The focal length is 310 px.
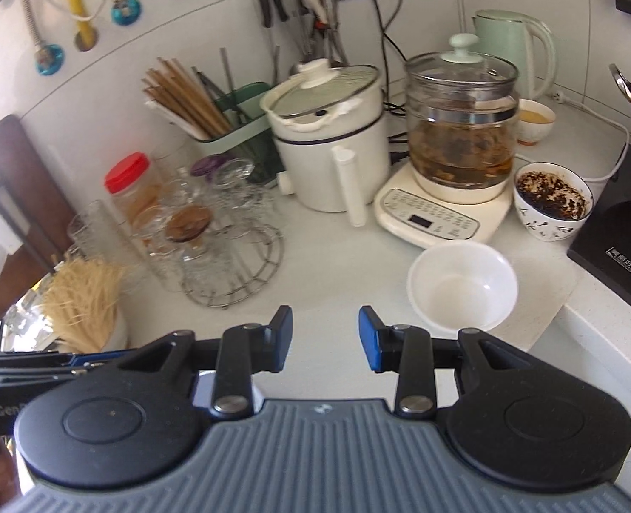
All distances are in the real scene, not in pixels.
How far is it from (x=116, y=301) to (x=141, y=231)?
0.368 ft

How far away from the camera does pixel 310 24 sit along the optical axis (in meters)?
0.43

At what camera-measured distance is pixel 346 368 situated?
322 millimetres

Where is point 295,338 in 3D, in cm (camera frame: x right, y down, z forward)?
(-2.3, 9.6, 36.1)

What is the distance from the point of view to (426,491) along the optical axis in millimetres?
36

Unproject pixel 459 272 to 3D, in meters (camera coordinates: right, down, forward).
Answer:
(0.170, 0.021, 0.346)

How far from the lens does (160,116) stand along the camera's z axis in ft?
1.58

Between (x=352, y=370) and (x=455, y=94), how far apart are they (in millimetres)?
315

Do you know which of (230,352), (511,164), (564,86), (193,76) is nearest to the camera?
(230,352)

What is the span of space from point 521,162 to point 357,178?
33.6 cm

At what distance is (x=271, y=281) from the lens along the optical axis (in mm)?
426

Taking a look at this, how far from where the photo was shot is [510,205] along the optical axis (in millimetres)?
366

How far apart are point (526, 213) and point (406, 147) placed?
11.75 inches

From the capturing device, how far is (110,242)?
416mm

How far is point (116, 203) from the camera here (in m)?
0.45

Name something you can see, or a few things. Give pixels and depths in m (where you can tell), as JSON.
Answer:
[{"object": "glass kettle", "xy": [459, 140]}, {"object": "empty white bowl", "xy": [461, 288], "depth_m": 0.345}]

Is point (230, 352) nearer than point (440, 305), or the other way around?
point (230, 352)

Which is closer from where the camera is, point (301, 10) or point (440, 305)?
point (440, 305)
